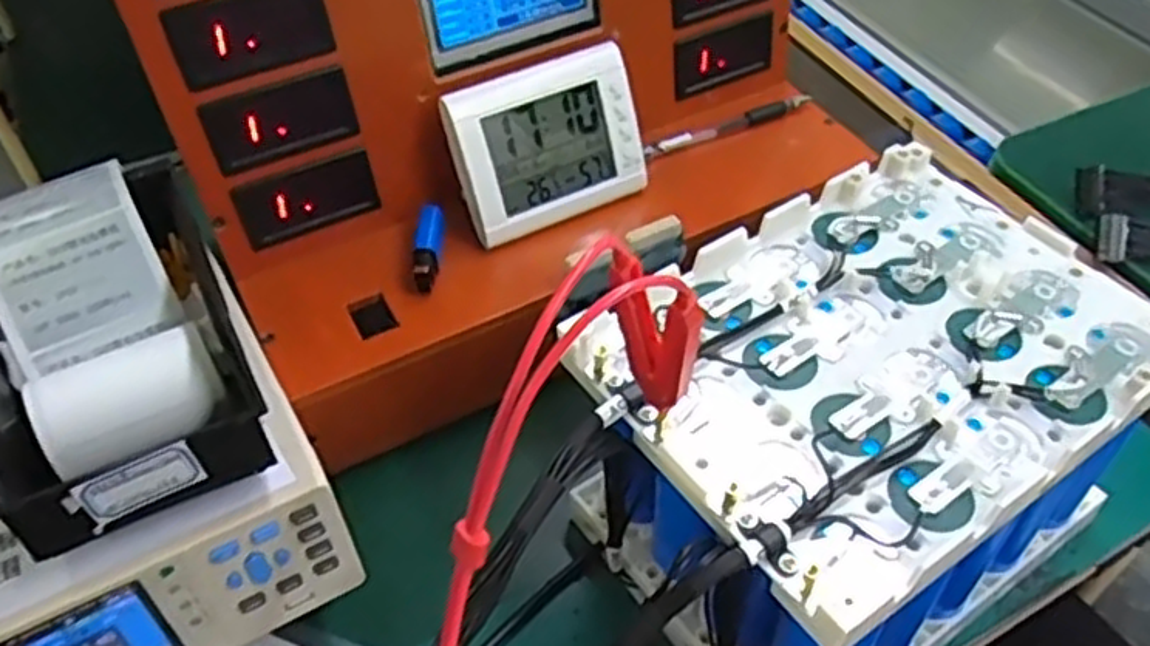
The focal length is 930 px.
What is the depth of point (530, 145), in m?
0.535
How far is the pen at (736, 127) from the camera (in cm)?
62.0
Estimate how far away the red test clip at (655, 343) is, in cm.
33.3
